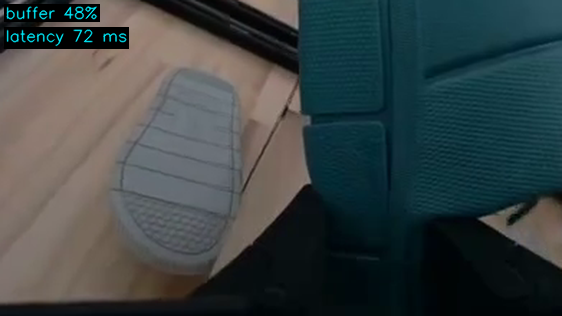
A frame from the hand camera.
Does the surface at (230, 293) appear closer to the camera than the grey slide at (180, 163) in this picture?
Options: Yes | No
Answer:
Yes
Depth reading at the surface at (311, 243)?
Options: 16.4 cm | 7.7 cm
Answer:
7.7 cm
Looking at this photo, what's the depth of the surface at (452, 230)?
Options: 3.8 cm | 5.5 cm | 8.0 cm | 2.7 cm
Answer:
8.0 cm
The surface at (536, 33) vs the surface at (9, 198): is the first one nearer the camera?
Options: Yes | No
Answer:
Yes
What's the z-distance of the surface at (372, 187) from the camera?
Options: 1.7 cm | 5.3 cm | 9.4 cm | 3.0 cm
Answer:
9.4 cm
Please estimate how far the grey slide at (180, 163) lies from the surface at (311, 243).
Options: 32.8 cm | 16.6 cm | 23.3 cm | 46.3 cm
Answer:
32.8 cm
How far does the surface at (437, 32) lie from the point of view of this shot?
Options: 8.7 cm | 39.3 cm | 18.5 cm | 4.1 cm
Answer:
8.7 cm
